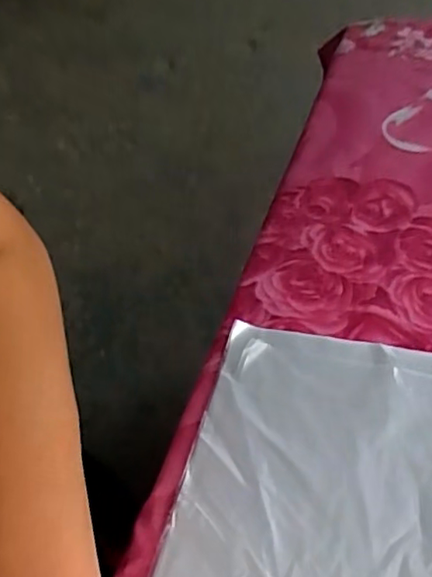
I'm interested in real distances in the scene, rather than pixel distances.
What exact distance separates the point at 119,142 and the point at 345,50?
3.415 ft

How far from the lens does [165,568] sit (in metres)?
0.314

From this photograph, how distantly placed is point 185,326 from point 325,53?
0.687 meters

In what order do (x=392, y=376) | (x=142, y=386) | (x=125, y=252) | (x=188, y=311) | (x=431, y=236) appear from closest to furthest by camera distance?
(x=392, y=376)
(x=431, y=236)
(x=142, y=386)
(x=188, y=311)
(x=125, y=252)

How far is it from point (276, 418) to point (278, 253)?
0.545ft

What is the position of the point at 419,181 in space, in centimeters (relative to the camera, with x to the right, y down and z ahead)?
(18.0, -9.3, 53.3)

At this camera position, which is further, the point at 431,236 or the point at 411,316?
the point at 431,236

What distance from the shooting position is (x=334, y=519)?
322 millimetres

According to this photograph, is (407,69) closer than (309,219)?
No

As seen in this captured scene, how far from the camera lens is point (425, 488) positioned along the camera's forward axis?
333 millimetres

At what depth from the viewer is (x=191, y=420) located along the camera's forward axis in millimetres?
393

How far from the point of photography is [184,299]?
131.3 cm

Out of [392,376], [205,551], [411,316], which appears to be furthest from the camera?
[411,316]

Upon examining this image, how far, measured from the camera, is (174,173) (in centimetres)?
161.8

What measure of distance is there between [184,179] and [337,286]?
115.4 cm

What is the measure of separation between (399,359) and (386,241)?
0.125 m

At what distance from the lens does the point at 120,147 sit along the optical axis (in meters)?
1.675

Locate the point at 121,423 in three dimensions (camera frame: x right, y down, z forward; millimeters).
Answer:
(-173, 250, 1094)

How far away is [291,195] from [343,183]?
0.157 ft

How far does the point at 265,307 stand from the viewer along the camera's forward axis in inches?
17.91

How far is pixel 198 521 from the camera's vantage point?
0.333 meters

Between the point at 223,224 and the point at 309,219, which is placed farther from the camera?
the point at 223,224

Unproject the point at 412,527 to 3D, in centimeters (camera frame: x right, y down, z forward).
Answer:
(11.2, 13.5, 31.6)
